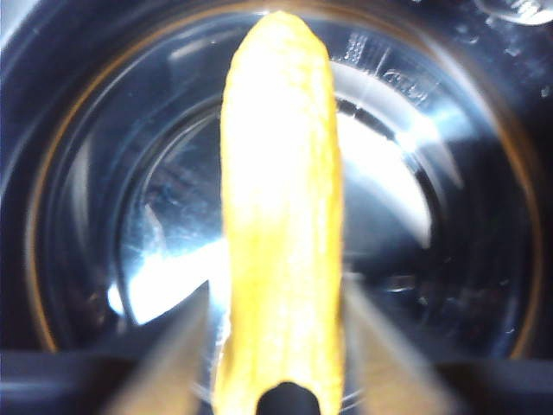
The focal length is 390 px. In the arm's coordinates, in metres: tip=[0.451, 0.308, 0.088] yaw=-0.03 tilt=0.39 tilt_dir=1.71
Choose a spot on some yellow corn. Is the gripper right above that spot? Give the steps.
Yellow corn: pixel (281, 199)
Spot straight below the gripper: (283, 281)
Error right in the picture ≈ 0.001 m
Error up in the picture ≈ 0.028 m
Picture right, in the arm's axes = (cos(yaw), sin(yaw)) = (cos(-0.03), sin(-0.03)) = (1.000, -0.030)
Picture up, in the arm's axes = (-sin(yaw), cos(yaw)) = (0.030, 1.000)
Move = error right × picture right + error up × picture up = 0.001 × (1.000, -0.030) + 0.028 × (0.030, 1.000) = (0.002, 0.028) m
Target = tip + move = (0.451, 0.308) + (0.002, 0.028) = (0.453, 0.336) m
Distance to move = √(0.002² + 0.028²) = 0.028 m
Lined up (within 0.02 m)? 0.028 ≥ 0.02, so no
